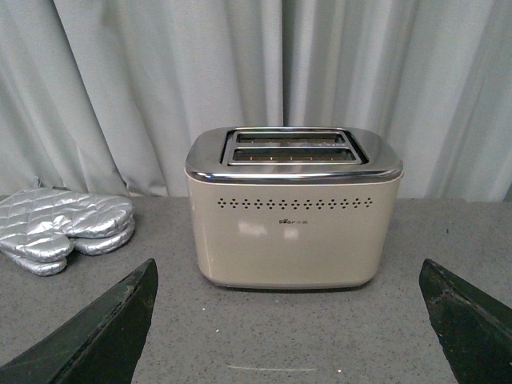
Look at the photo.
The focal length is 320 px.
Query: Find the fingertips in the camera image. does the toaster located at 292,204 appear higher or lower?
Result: higher
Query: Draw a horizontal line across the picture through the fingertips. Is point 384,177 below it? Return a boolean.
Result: false
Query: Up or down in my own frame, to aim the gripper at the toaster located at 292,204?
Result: down
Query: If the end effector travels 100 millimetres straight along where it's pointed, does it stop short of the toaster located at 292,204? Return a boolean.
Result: true
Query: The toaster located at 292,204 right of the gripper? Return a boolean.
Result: true
